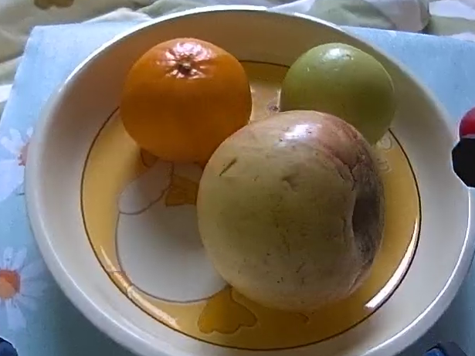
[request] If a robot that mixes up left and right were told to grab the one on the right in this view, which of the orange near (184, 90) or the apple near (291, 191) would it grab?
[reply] The orange
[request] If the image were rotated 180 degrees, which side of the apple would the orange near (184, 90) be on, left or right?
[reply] Right
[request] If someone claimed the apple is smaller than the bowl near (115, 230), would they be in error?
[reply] No
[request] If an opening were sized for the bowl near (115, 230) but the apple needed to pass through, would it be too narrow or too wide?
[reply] Too wide
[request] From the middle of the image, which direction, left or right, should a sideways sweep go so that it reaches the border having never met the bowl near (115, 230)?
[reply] Right
